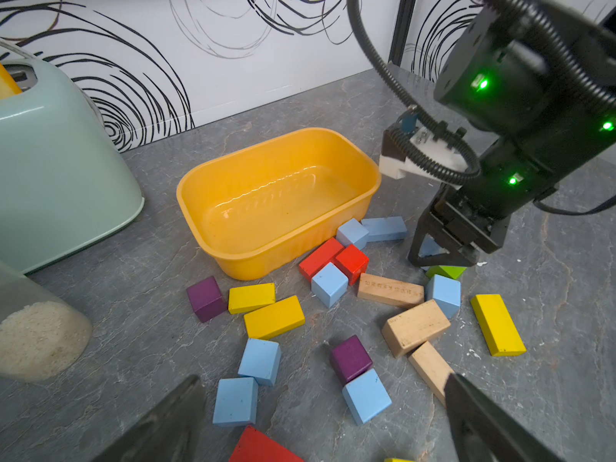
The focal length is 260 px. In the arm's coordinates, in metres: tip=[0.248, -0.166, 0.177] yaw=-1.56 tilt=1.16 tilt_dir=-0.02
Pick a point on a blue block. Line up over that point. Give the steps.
Blue block: at (365, 395)
Going straight down, the gripper lands at: (311, 427)
Error right in the image ≈ 0.045 m
Error up in the image ≈ 0.019 m
Image right, in the arm's axes = (cos(yaw), sin(yaw)) = (cos(-1.56), sin(-1.56)) = (0.011, -1.000)
Image up, in the arm's axes = (-sin(yaw), cos(yaw)) = (1.000, 0.011)
Move = error right · image right + error up · image up = 0.045 · (0.011, -1.000) + 0.019 · (1.000, 0.011) = (0.019, -0.045) m
Goal = tip + move = (0.248, -0.166) + (0.019, -0.045) = (0.267, -0.211) m
Length of the move = √(0.019² + (-0.045)²) = 0.049 m
Already lined up (within 0.02 m)? 0.049 ≥ 0.02, so no
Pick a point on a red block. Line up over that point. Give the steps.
Red block: at (312, 265)
Going straight down, the gripper lands at: (311, 427)
Error right in the image ≈ -0.003 m
Error up in the image ≈ 0.150 m
Image right, in the arm's axes = (cos(yaw), sin(yaw)) = (cos(-1.56), sin(-1.56)) = (0.011, -1.000)
Image up, in the arm's axes = (-sin(yaw), cos(yaw)) = (1.000, 0.011)
Move = error right · image right + error up · image up = -0.003 · (0.011, -1.000) + 0.150 · (1.000, 0.011) = (0.150, 0.005) m
Goal = tip + move = (0.248, -0.166) + (0.150, 0.005) = (0.398, -0.161) m
Length of the move = √(0.150² + 0.005²) = 0.150 m
Already lined up (within 0.02 m)? 0.150 ≥ 0.02, so no
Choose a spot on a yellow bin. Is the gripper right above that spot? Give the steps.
Yellow bin: at (265, 201)
Going straight down, the gripper lands at: (311, 427)
Error right in the image ≈ -0.075 m
Error up in the image ≈ 0.261 m
Image right, in the arm's axes = (cos(yaw), sin(yaw)) = (cos(-1.56), sin(-1.56)) = (0.011, -1.000)
Image up, in the arm's axes = (-sin(yaw), cos(yaw)) = (1.000, 0.011)
Move = error right · image right + error up · image up = -0.075 · (0.011, -1.000) + 0.261 · (1.000, 0.011) = (0.260, 0.078) m
Goal = tip + move = (0.248, -0.166) + (0.260, 0.078) = (0.508, -0.088) m
Length of the move = √(0.260² + 0.078²) = 0.271 m
Lined up (within 0.02 m)? 0.271 ≥ 0.02, so no
